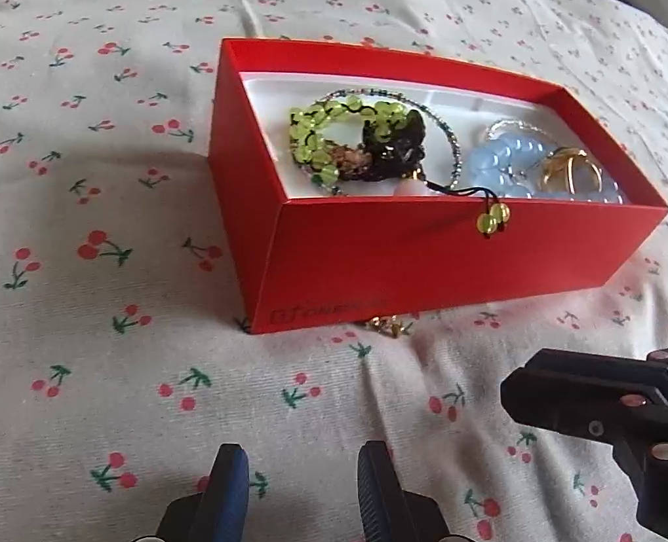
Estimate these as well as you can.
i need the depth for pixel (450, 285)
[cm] 16.6cm.
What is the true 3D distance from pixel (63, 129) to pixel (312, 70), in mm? 114mm.
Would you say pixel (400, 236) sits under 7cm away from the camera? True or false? False.
